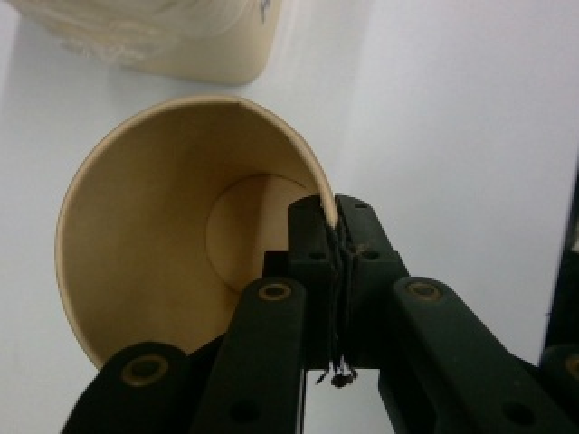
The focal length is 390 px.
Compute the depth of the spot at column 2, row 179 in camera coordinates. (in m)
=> I'd say 0.335 metres.
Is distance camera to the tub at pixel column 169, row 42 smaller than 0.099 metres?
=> No.
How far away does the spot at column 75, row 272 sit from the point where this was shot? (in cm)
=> Roughly 9.8 centimetres.
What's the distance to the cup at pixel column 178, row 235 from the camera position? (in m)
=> I'd estimate 0.161 metres.
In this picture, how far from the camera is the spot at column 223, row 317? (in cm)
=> About 16.6 centimetres.
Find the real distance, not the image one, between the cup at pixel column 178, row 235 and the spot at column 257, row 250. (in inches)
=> Straight line: 1.4 inches.
